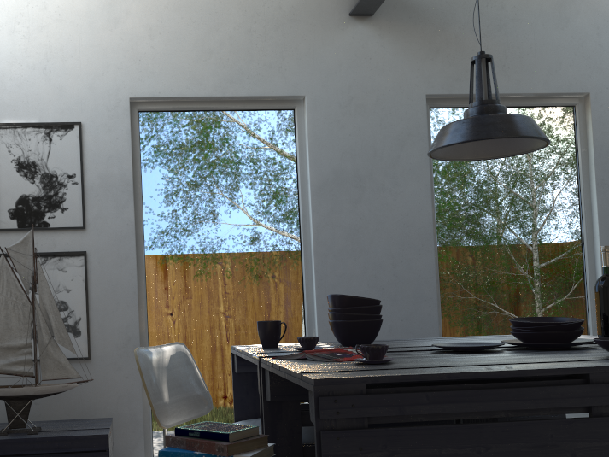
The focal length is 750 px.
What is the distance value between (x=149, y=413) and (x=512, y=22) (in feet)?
10.0

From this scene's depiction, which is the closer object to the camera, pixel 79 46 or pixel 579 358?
pixel 579 358

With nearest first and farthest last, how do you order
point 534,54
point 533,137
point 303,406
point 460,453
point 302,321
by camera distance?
point 460,453 → point 533,137 → point 303,406 → point 302,321 → point 534,54

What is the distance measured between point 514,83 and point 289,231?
5.14 ft

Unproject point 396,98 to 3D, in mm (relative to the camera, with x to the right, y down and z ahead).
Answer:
(517, -728, 4394)

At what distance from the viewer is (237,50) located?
4219 mm

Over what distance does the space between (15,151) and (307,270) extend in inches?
67.8

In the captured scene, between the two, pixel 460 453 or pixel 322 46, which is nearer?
pixel 460 453

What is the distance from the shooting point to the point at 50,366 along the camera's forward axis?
3.38 metres

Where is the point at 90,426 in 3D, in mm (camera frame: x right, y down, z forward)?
(-1043, 960, 3472)

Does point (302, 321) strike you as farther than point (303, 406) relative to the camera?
Yes

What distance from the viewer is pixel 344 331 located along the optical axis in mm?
2986

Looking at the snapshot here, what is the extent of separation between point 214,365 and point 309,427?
135cm

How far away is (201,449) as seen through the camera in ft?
6.65

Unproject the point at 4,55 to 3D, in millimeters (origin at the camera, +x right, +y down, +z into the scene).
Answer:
(-1605, -941, 3930)

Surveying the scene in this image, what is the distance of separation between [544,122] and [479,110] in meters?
1.94

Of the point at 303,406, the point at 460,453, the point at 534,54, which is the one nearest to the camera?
the point at 460,453

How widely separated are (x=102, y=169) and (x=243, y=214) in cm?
82

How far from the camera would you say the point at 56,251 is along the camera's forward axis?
3.88 metres

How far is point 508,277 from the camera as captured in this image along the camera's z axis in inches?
177

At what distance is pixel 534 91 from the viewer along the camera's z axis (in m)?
4.58

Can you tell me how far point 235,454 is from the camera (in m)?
1.99

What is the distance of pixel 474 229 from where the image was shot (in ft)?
14.7
